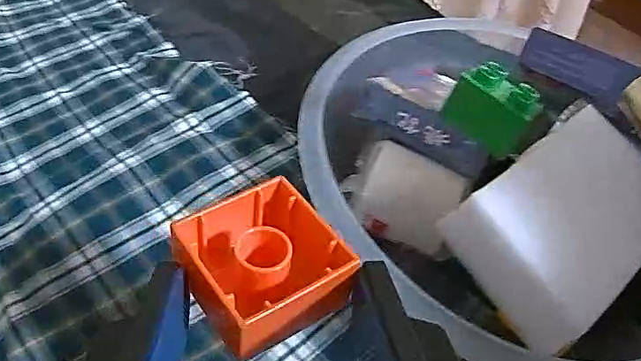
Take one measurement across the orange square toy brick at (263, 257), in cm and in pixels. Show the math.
Actual size ≈ 3.4 cm
Edge pixels: (231, 196), (301, 327)
Size in pixels = √((301 − 231)² + (327 − 196)²) = 149 px
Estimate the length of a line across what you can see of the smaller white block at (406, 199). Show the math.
Actual size ≈ 3.5 cm
Edge pixels: (388, 239), (426, 156)
Size in pixels = √((426 − 388)² + (239 − 156)²) = 91 px
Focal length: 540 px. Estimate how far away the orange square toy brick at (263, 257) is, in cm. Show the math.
Depth = focal length × actual size ÷ size in pixels = 540 × 3.4 ÷ 149 = 12.3 cm
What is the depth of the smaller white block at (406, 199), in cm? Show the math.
Depth = focal length × actual size ÷ size in pixels = 540 × 3.5 ÷ 91 = 20.8 cm
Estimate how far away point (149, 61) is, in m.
0.307
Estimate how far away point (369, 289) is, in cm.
10.6
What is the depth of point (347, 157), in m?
0.222
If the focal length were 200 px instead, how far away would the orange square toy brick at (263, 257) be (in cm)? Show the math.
Depth = focal length × actual size ÷ size in pixels = 200 × 3.4 ÷ 149 = 4.6 cm
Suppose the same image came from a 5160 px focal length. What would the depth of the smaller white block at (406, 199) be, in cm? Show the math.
Depth = focal length × actual size ÷ size in pixels = 5160 × 3.5 ÷ 91 = 198.5 cm
